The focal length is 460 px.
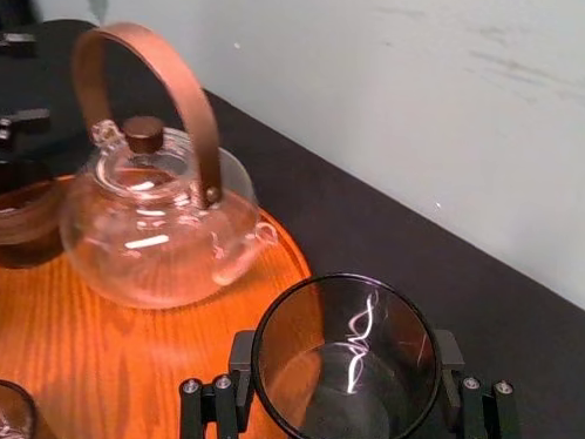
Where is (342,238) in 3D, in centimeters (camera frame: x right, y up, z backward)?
(4.6, -1.7, -41.7)

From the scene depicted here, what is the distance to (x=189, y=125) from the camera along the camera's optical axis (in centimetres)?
26.4

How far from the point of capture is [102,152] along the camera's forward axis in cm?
34.5

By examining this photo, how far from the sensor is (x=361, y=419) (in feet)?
0.619

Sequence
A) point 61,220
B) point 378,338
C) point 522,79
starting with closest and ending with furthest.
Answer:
point 378,338
point 522,79
point 61,220

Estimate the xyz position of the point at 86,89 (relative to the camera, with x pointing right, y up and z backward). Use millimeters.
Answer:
(-145, 92, -333)

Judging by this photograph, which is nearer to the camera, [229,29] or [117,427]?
[117,427]

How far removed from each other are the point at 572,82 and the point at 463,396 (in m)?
0.243

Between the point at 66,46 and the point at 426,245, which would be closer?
the point at 426,245

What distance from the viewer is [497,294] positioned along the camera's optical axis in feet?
1.211

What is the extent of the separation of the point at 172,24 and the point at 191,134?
42.7 centimetres

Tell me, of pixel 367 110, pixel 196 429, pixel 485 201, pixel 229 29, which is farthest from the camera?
pixel 229 29

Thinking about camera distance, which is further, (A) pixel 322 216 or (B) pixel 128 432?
(A) pixel 322 216

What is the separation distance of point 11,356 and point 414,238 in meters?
0.323

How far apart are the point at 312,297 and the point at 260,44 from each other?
39.1 centimetres

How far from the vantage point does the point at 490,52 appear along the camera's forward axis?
1.053 feet

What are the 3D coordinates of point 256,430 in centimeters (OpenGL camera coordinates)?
(-2.0, -11.8, -26.2)

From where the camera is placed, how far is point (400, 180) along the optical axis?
0.444 meters

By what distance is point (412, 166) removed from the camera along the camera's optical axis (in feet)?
1.398

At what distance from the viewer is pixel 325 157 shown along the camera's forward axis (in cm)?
51.3

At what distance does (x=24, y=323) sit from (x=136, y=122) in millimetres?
165

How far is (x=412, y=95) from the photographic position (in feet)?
1.278

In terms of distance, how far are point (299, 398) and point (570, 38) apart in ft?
0.890
